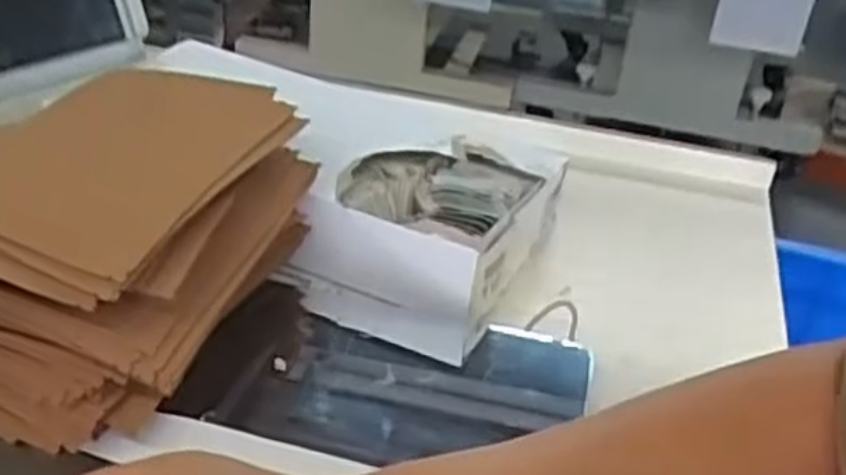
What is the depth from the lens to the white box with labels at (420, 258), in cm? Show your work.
Opposite edges: (304, 147), (558, 195)
Actual size across the view ≈ 16.2 cm
Apparent size = √((558 − 304)² + (195 − 147)²) = 258 px
Focal length ≈ 970 px
Distance = focal length × actual size / apparent size = 970 × 16.2 / 258 = 60.9 cm
